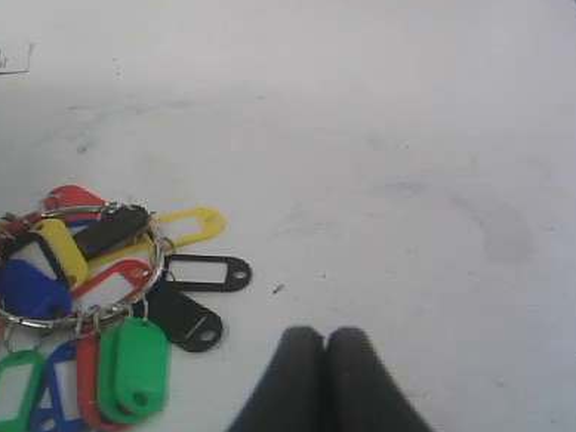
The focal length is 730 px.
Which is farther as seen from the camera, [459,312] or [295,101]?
[295,101]

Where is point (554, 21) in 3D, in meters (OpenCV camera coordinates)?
(0.227, -0.166, 0.614)

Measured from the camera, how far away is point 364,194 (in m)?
0.41

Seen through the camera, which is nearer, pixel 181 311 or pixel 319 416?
pixel 319 416

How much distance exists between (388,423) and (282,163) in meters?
0.36

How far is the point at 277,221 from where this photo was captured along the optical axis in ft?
1.29

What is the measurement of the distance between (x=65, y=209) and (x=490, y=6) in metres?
0.43

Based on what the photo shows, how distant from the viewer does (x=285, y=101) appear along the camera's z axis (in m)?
0.50

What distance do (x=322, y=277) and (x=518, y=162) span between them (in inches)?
6.36

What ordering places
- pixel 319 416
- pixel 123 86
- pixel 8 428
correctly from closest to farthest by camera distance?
1. pixel 319 416
2. pixel 8 428
3. pixel 123 86

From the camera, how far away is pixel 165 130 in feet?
1.52

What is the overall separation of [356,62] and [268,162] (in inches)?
5.89

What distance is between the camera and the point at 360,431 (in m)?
0.08

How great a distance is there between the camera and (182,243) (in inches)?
14.89

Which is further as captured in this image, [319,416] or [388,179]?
[388,179]

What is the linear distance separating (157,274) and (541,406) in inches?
6.98

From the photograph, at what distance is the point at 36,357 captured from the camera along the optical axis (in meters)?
0.31

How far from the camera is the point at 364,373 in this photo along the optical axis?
0.10m

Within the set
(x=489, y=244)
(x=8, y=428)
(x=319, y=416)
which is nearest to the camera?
(x=319, y=416)

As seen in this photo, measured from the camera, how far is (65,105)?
48.7 cm

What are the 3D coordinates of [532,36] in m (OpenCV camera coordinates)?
(0.200, -0.147, 0.588)

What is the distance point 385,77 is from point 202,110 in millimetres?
139

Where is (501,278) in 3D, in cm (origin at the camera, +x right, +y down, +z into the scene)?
(10.6, 3.1, 36.1)
